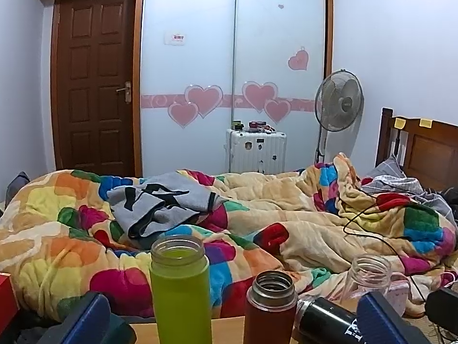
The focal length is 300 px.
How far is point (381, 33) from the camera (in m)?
1.536
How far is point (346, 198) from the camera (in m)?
0.990
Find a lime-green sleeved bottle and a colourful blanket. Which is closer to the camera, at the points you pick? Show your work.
Lime-green sleeved bottle: pixel (178, 260), depth ≈ 27.3 cm
Colourful blanket: pixel (58, 238), depth ≈ 61.7 cm
Comparison: 27.3 < 61.7
Closer: lime-green sleeved bottle
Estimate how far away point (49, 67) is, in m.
2.183
